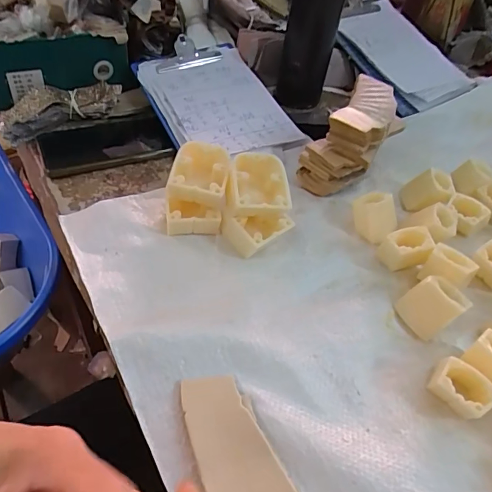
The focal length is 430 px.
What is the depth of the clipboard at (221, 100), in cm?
53.3
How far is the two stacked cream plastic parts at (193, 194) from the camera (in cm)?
39.9
